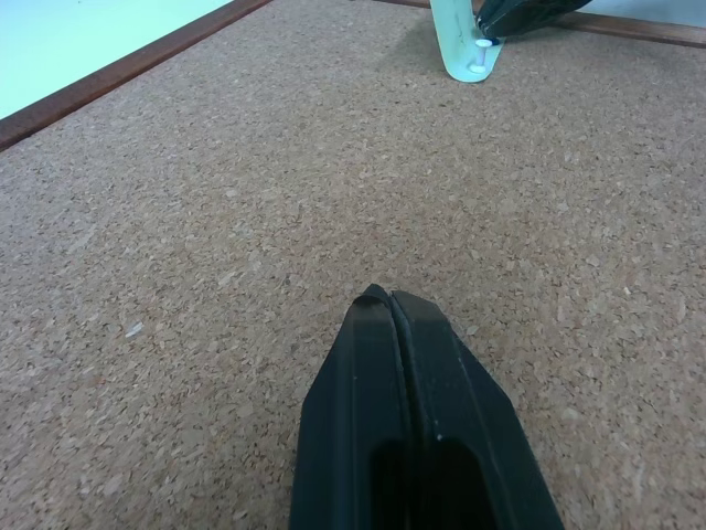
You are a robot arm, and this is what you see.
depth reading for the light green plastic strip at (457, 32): 18.9 cm
